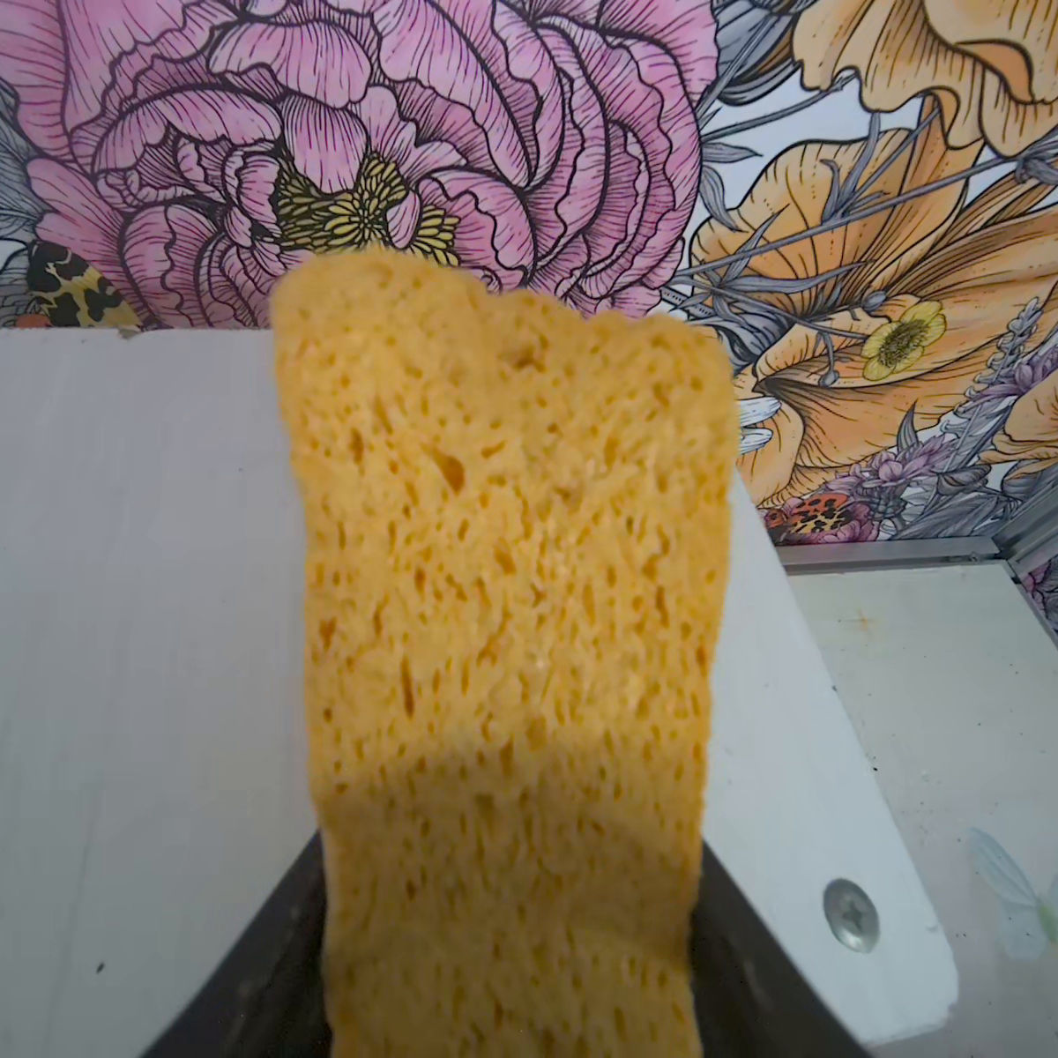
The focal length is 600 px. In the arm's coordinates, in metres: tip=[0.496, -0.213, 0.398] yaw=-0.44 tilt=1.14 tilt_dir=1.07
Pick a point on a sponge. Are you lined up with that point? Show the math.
Sponge: pixel (514, 438)
Going straight down, the gripper lands at: (502, 853)
Gap right in the picture ~ -0.006 m (measured parallel to the ground, though from here the point appears right of the landing spot)
Gap up in the picture ~ 0.031 m
Picture right, in the arm's axes = (cos(yaw), sin(yaw)) = (cos(-0.44), sin(-0.44)) = (0.905, -0.426)
Picture up, in the arm's axes = (-sin(yaw), cos(yaw)) = (0.426, 0.905)
Move = gap right * picture right + gap up * picture up = -0.006 * (0.905, -0.426) + 0.031 * (0.426, 0.905) = (0.008, 0.031) m
New position = tip + move = (0.496, -0.213) + (0.008, 0.031) = (0.504, -0.182) m
Length of the move = sqrt(0.008**2 + 0.031**2) = 0.032 m
Lined up (within 0.02 m)? 0.032 >= 0.02, so no
